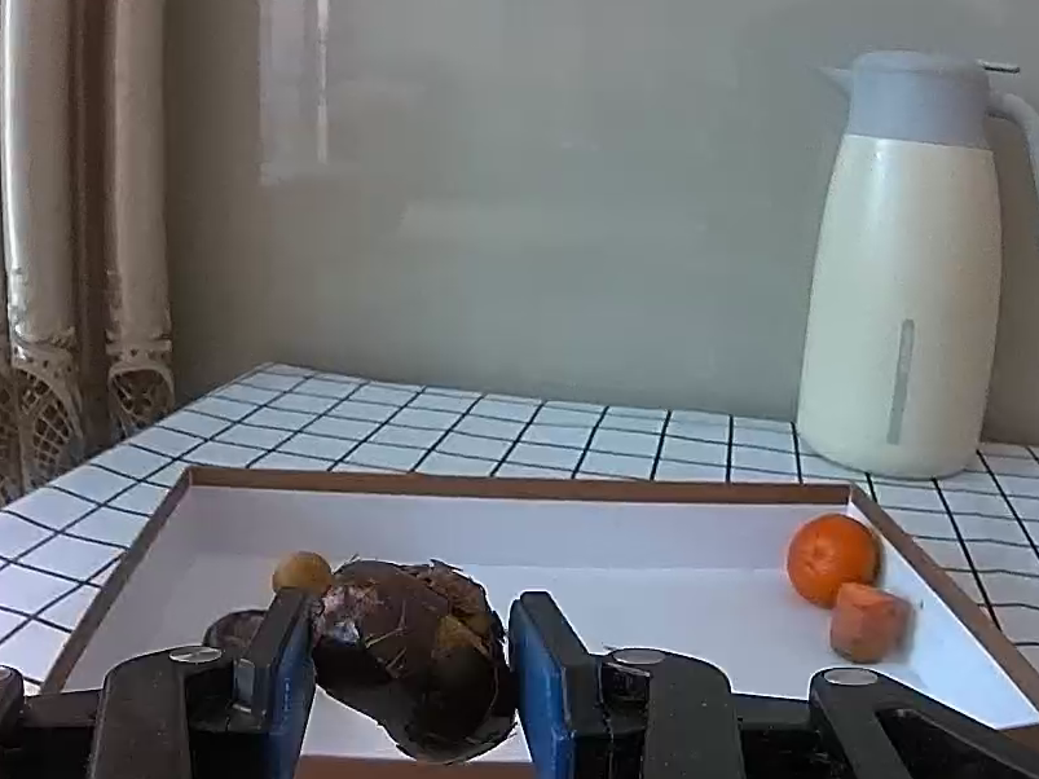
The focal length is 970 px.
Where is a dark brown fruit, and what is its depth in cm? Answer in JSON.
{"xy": [412, 660], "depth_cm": 13.4}
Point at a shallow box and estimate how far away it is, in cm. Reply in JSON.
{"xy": [987, 641], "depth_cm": 31.4}
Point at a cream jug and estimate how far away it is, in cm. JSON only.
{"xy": [910, 278], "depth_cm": 54.8}
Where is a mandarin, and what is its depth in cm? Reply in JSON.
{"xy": [832, 559], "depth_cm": 40.8}
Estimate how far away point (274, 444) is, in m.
0.634
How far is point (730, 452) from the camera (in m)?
0.632
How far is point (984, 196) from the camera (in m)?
0.540
